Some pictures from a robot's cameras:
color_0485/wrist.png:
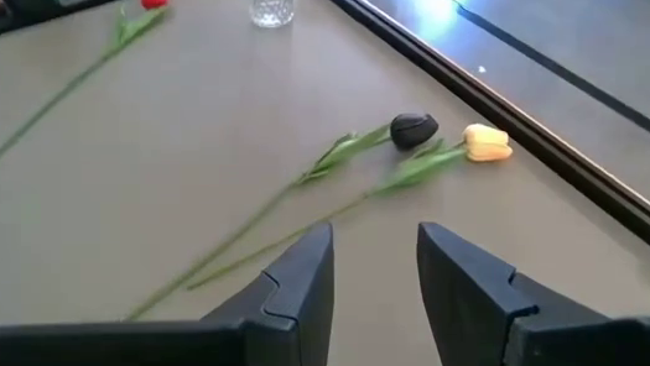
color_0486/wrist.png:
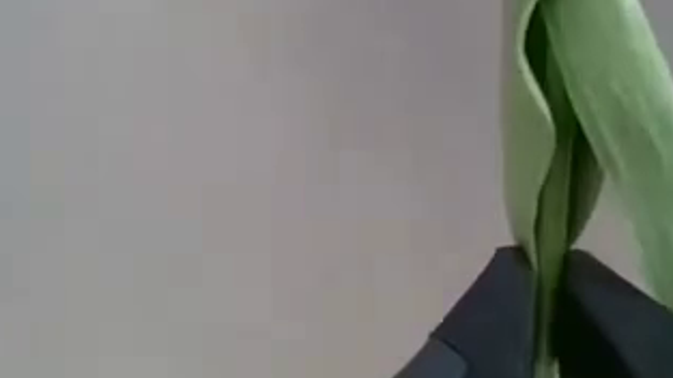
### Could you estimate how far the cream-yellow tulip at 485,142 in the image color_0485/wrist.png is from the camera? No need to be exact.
15 inches

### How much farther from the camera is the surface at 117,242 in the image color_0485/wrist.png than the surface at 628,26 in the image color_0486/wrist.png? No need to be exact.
11 inches

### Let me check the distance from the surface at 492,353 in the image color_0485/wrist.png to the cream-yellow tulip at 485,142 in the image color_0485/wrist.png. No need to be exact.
13 inches

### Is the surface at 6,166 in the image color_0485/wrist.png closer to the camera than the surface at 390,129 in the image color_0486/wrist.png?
No

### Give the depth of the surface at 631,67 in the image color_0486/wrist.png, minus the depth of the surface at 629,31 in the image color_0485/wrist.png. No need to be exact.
-75 inches

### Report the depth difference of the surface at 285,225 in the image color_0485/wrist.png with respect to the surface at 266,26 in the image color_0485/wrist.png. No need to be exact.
-8 inches

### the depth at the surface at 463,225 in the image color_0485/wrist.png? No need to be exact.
14 inches

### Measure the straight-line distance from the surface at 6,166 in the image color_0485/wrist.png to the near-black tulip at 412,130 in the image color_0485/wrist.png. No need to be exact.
16 inches

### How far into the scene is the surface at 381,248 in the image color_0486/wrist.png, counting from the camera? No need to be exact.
6 inches

